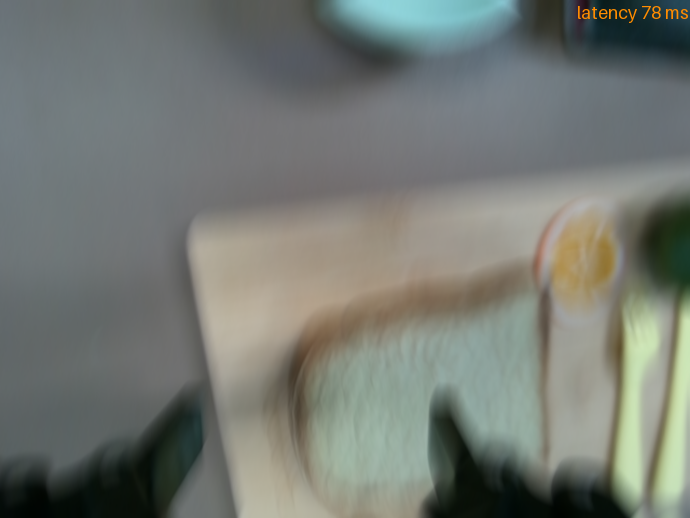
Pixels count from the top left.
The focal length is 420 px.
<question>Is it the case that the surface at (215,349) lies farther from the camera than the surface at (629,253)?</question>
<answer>No</answer>
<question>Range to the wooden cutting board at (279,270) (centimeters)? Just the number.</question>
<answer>20.4</answer>
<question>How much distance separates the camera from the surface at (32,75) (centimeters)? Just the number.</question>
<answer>17.7</answer>
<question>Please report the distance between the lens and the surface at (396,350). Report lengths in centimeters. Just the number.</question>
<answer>20.8</answer>
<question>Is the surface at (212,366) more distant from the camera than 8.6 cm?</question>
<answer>Yes</answer>
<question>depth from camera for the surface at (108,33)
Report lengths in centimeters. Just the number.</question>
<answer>18.0</answer>
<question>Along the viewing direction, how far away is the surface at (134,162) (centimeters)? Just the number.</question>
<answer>19.2</answer>
